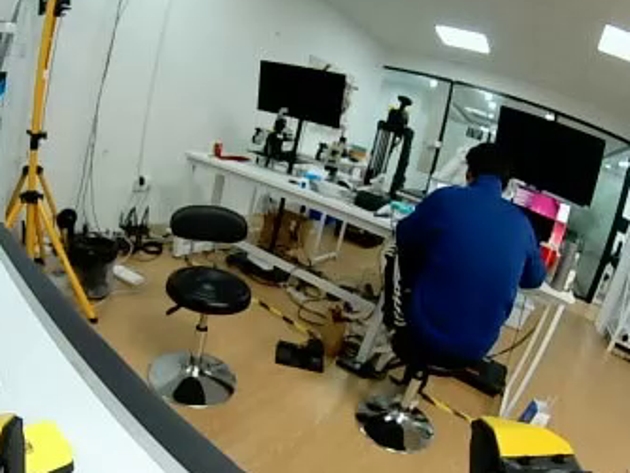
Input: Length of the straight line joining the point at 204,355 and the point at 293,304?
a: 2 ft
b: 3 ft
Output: b
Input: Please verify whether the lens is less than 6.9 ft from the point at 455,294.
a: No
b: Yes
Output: b
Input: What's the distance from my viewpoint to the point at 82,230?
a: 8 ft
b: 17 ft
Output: a
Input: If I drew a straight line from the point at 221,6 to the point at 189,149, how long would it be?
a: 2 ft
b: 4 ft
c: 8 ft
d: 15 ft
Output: b
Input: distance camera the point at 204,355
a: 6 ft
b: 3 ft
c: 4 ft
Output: a
